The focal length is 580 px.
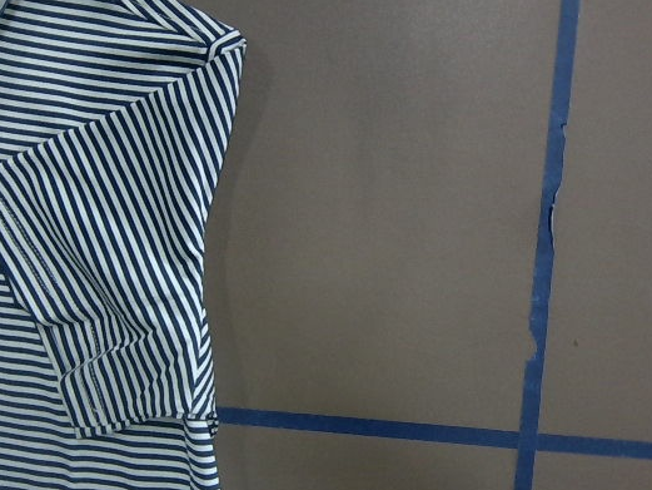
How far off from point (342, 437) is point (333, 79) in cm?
20.2

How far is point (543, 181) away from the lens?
1.055ft

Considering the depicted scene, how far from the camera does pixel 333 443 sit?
327mm

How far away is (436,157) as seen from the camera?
0.32m

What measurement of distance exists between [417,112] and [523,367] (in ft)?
0.51

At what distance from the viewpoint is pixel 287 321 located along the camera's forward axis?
0.33m

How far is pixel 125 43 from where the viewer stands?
323 millimetres

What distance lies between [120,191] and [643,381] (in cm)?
31.0

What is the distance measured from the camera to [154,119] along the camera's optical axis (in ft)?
1.06

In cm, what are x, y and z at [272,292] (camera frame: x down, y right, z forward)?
(2.7, -3.1, 32.7)

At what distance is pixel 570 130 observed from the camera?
1.053 feet

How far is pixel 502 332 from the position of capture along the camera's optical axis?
323 mm

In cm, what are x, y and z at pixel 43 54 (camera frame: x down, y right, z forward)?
(-10.7, -15.9, 32.5)

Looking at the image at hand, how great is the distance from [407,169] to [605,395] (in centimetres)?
16.7

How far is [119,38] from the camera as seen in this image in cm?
32.3

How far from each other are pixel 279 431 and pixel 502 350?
0.439 feet

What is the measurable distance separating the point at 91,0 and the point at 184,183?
11.6 cm

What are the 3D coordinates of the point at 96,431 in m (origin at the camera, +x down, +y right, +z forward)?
(0.104, -0.128, 0.320)
